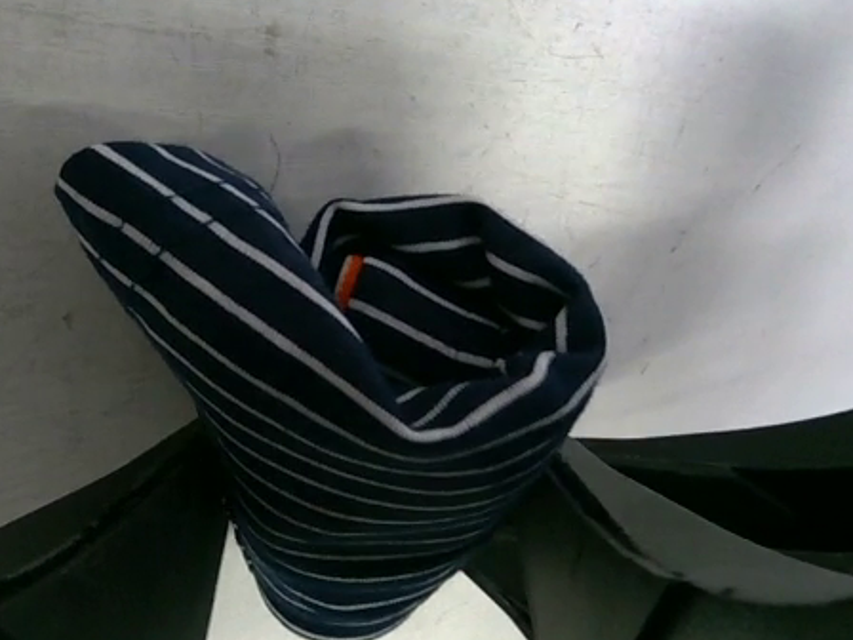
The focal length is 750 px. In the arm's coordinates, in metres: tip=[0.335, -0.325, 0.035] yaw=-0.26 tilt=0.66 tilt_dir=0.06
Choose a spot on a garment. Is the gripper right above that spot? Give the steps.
Garment: at (330, 406)
Where the gripper would land: (324, 367)
Offset right in the picture ≈ -0.025 m
Offset up in the picture ≈ 0.043 m, after correcting for the viewing angle (in raw pixels, the point is below the landing spot)
Picture right, in the arm's axes = (cos(yaw), sin(yaw)) = (cos(-0.26), sin(-0.26)) = (0.966, -0.257)
Picture up, in the arm's axes = (-sin(yaw), cos(yaw)) = (0.257, 0.966)
Move = offset right × picture right + offset up × picture up = -0.025 × (0.966, -0.257) + 0.043 × (0.257, 0.966) = (-0.013, 0.048) m
New position = tip + move = (0.335, -0.325) + (-0.013, 0.048) = (0.322, -0.277) m
Length of the move = √((-0.013)² + 0.048²) = 0.050 m
Lined up (within 0.02 m)? 0.050 ≥ 0.02, so no
